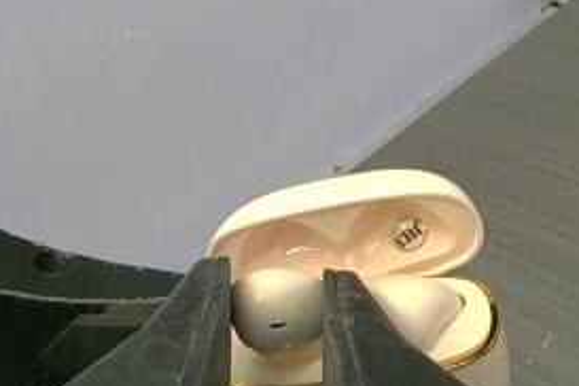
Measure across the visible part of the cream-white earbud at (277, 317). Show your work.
Real size ≈ 1.4 cm
Edges: (277, 268), (277, 351)
Apparent size = 351 − 268 = 83 px
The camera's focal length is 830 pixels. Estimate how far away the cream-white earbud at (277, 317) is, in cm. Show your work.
Depth = focal length × real size / apparent size = 830 × 1.4 / 83 = 14.0 cm
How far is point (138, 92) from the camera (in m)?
0.63
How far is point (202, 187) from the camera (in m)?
0.69
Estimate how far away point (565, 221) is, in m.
0.55
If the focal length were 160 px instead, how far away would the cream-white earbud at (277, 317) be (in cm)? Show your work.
Depth = focal length × real size / apparent size = 160 × 1.4 / 83 = 2.7 cm
